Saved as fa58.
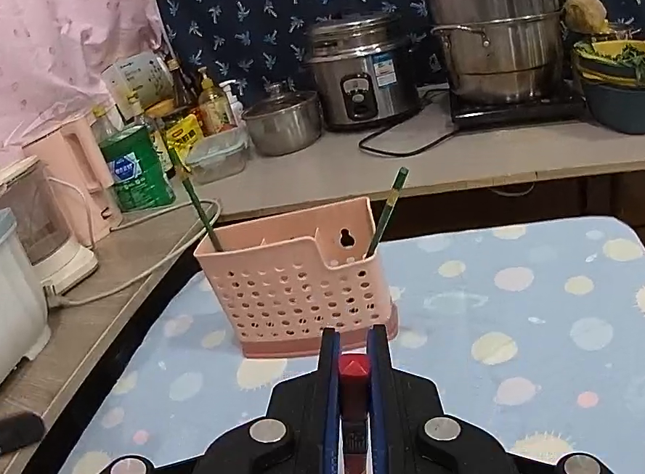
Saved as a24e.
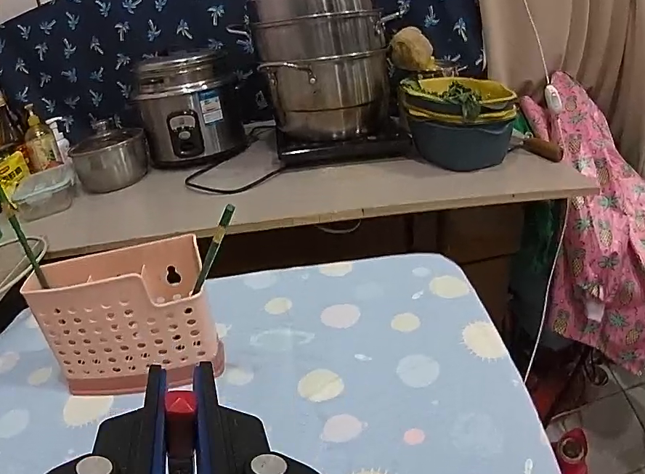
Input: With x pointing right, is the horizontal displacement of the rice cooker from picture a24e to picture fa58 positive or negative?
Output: positive
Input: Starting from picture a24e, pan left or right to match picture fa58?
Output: left
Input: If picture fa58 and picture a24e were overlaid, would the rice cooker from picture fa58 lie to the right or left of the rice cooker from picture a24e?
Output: right
